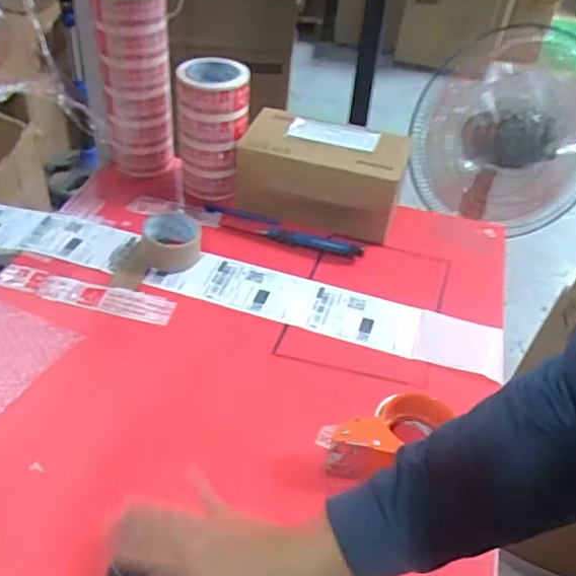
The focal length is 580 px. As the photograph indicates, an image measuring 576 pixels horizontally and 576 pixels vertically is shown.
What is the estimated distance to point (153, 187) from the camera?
1039 millimetres

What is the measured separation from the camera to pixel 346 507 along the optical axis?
1.438 feet

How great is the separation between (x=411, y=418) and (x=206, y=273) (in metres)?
0.365

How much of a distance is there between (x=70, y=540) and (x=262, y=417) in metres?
0.250

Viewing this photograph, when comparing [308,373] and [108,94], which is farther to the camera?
[108,94]

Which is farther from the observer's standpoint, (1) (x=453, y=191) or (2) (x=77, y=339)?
(1) (x=453, y=191)

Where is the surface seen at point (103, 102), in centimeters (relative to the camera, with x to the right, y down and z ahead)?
(-30.1, -29.7, 96.0)

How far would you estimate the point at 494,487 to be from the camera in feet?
1.301

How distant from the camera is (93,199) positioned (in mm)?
963

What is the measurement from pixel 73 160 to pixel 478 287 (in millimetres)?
1985

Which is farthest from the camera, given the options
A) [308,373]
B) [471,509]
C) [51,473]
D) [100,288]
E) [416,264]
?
[416,264]

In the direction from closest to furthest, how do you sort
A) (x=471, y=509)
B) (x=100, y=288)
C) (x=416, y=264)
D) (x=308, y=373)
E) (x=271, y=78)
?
(x=471, y=509) < (x=308, y=373) < (x=100, y=288) < (x=416, y=264) < (x=271, y=78)

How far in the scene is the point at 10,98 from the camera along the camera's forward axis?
6.879 ft

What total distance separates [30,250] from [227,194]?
0.335 m

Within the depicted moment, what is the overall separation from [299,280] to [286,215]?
0.457ft

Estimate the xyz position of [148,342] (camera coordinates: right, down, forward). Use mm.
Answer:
(-183, 72, 740)

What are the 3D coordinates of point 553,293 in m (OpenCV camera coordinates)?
(1.118, 0.035, 2.545)

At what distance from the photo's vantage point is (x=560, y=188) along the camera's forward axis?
146.8 centimetres

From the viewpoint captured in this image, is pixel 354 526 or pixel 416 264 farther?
pixel 416 264

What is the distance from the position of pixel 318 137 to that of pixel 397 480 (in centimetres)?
66.3

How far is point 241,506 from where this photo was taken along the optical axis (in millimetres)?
576

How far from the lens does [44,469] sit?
0.581 m

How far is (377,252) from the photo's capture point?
93.7cm
